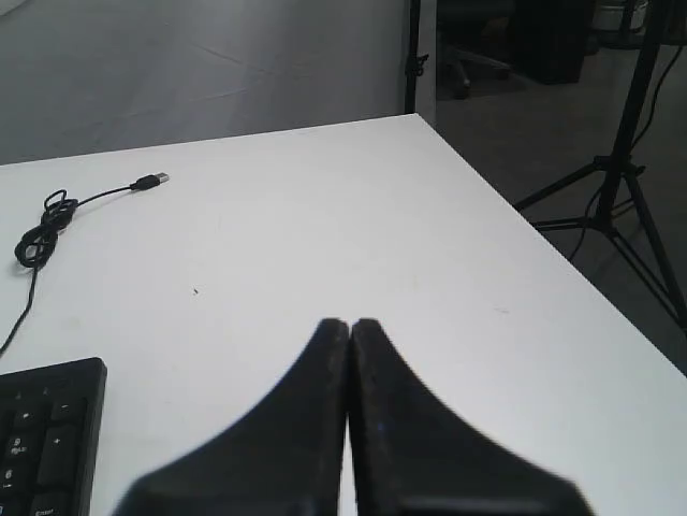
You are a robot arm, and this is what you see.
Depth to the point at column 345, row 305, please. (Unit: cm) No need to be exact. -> 38 cm
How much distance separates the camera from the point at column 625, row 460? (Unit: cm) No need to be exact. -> 27 cm
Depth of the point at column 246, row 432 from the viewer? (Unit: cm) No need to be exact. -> 7 cm
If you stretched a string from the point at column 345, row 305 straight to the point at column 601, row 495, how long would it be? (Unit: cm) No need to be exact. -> 19 cm
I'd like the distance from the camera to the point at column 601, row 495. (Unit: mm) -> 260 mm
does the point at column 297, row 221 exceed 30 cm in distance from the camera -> yep
